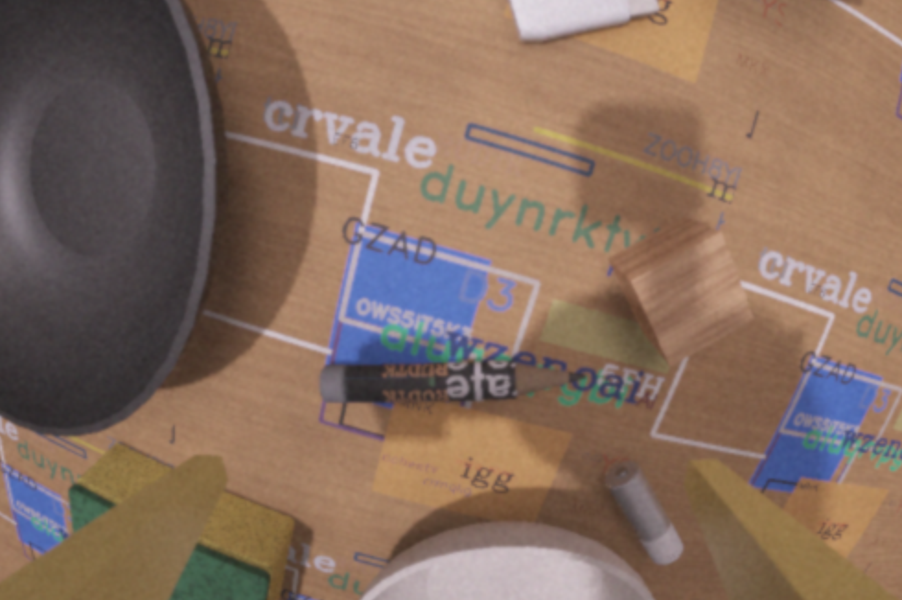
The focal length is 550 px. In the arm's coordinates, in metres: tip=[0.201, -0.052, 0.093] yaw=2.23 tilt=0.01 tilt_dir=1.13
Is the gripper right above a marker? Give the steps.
Marker: pixel (437, 381)
Going straight down, the gripper lands at: (462, 335)
Error right in the picture ≈ -0.008 m
Error up in the picture ≈ -0.012 m
Picture right, in the arm's axes = (cos(yaw), sin(yaw)) = (cos(2.23), sin(2.23)) = (-0.612, 0.790)
Picture up, in the arm's axes = (-sin(yaw), cos(yaw)) = (-0.790, -0.612)
Move = error right × picture right + error up × picture up = -0.008 × (-0.612, 0.790) + (-0.012) × (-0.790, -0.612) = (0.014, 0.001) m
Target = tip + move = (0.201, -0.052) + (0.014, 0.001) = (0.215, -0.051) m
Length of the move = √(0.014² + 0.001²) = 0.014 m
Lined up (within 0.02 m)? 0.014 < 0.02, so yes
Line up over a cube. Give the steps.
Cube: pixel (682, 288)
Going straight down, the gripper lands at: (462, 335)
Error right in the picture ≈ 0.063 m
Error up in the picture ≈ 0.024 m
Picture right, in the arm's axes = (cos(yaw), sin(yaw)) = (cos(2.23), sin(2.23)) = (-0.612, 0.790)
Picture up, in the arm's axes = (-sin(yaw), cos(yaw)) = (-0.790, -0.612)
Move = error right × picture right + error up × picture up = 0.063 × (-0.612, 0.790) + 0.024 × (-0.790, -0.612) = (-0.058, 0.035) m
Target = tip + move = (0.201, -0.052) + (-0.058, 0.035) = (0.143, -0.017) m
Length of the move = √((-0.058)² + 0.035²) = 0.068 m
Lined up before moving (within 0.02 m)? 0.068 ≥ 0.02, so no
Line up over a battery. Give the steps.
Battery: pixel (643, 512)
Going straight down, the gripper lands at: (462, 335)
Error right in the picture ≈ 0.066 m
Error up in the picture ≈ -0.066 m
Picture right, in the arm's axes = (cos(yaw), sin(yaw)) = (cos(2.23), sin(2.23)) = (-0.612, 0.790)
Picture up, in the arm's axes = (-sin(yaw), cos(yaw)) = (-0.790, -0.612)
Move = error right × picture right + error up × picture up = 0.066 × (-0.612, 0.790) + (-0.066) × (-0.790, -0.612) = (0.012, 0.093) m
Target = tip + move = (0.201, -0.052) + (0.012, 0.093) = (0.213, 0.041) m
Length of the move = √(0.012² + 0.093²) = 0.094 m
Lined up before moving (within 0.02 m)? 0.094 ≥ 0.02, so no
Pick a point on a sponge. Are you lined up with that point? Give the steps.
Sponge: pixel (219, 560)
Going straight down, the gripper lands at: (462, 335)
Error right in the picture ≈ -0.088 m
Error up in the picture ≈ -0.075 m
Picture right, in the arm's axes = (cos(yaw), sin(yaw)) = (cos(2.23), sin(2.23)) = (-0.612, 0.790)
Picture up, in the arm's axes = (-sin(yaw), cos(yaw)) = (-0.790, -0.612)
Move = error right × picture right + error up × picture up = -0.088 × (-0.612, 0.790) + (-0.075) × (-0.790, -0.612) = (0.113, -0.024) m
Target = tip + move = (0.201, -0.052) + (0.113, -0.024) = (0.314, -0.076) m
Length of the move = √(0.113² + (-0.024)²) = 0.116 m
Lined up (within 0.02 m)? 0.116 ≥ 0.02, so no
